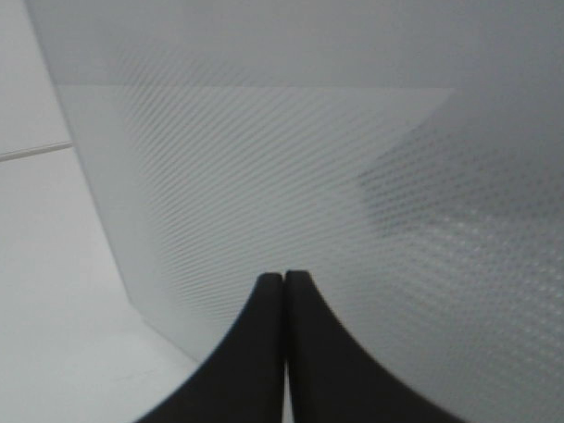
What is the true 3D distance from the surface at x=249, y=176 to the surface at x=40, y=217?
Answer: approximately 31.1 centimeters
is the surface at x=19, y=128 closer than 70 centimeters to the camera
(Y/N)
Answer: Y
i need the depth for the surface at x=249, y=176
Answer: approximately 15.4 centimeters
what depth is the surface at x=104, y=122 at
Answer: approximately 19.3 centimeters
